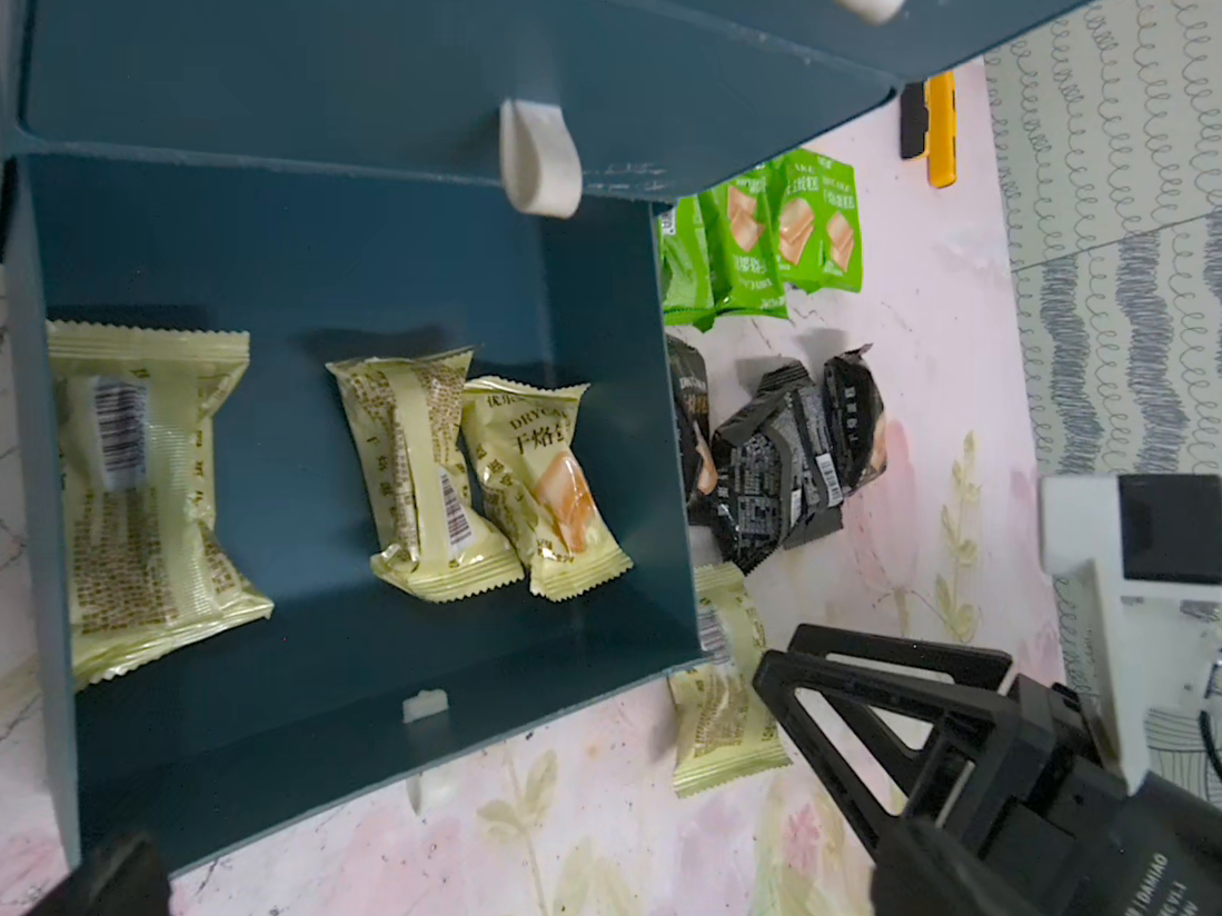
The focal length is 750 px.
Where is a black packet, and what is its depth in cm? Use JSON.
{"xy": [854, 405], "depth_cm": 40.3}
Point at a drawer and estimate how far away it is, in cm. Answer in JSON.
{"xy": [201, 748], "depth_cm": 21.2}
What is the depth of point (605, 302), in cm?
27.4
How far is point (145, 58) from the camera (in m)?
0.116
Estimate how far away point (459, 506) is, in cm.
24.5
